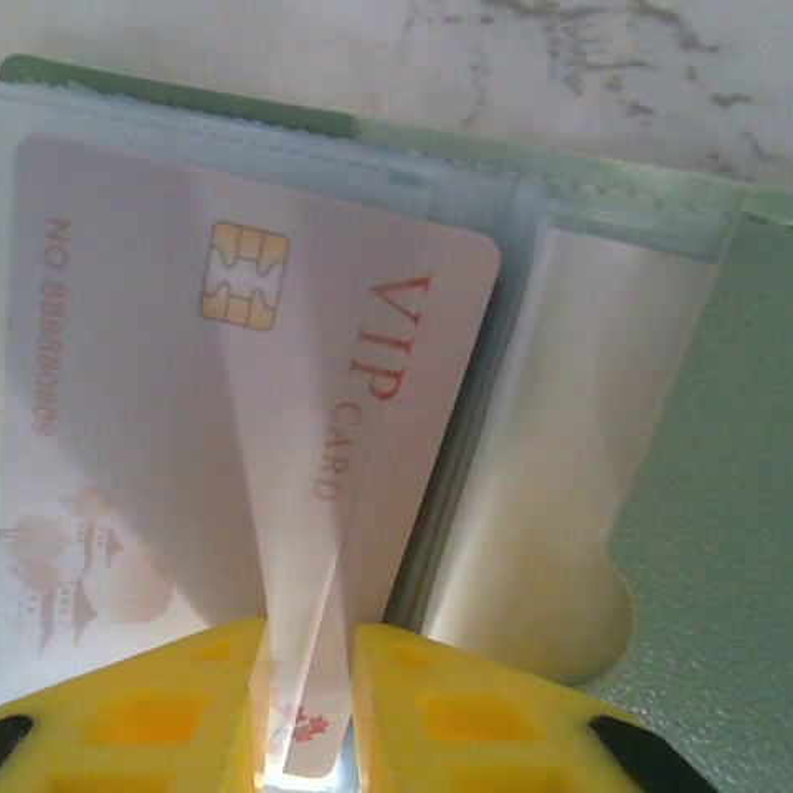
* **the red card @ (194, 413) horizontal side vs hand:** Left
